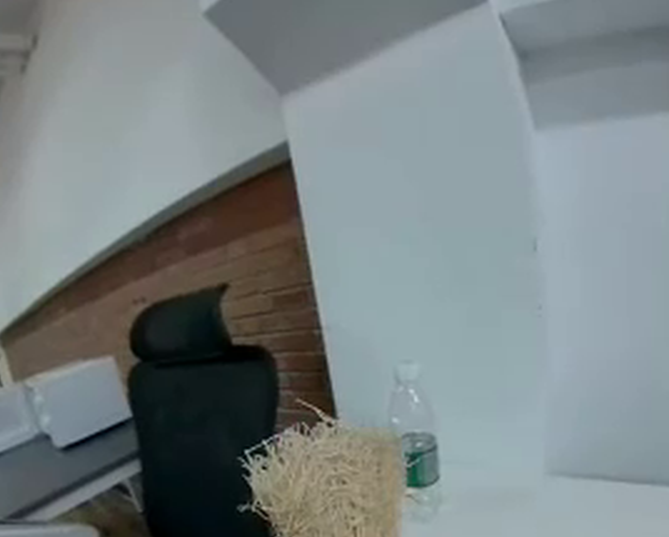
Prompt: Which is the more faraway one, the point at <250, 380> or the point at <562, 473>?
Response: I'd go with the point at <250, 380>.

Prompt: Between the point at <550, 413> and the point at <348, 251>, which is further from where the shot was taken?
Response: The point at <348, 251> is the more distant one.

Prompt: How much distance separates the camera from the point at <600, 405>?
Response: 52.0 cm from the camera.

Prompt: how far away is the point at <348, 233> from the camera in this shot
Response: Approximately 68.0 cm.

Prompt: At what distance from the camera does the point at <203, 500> appear?
Response: I'd say 73.3 cm.

Prompt: Based on this photo, what's the distance between the point at <250, 380> and the point at <562, 473>?
Response: Just about 63.1 cm.

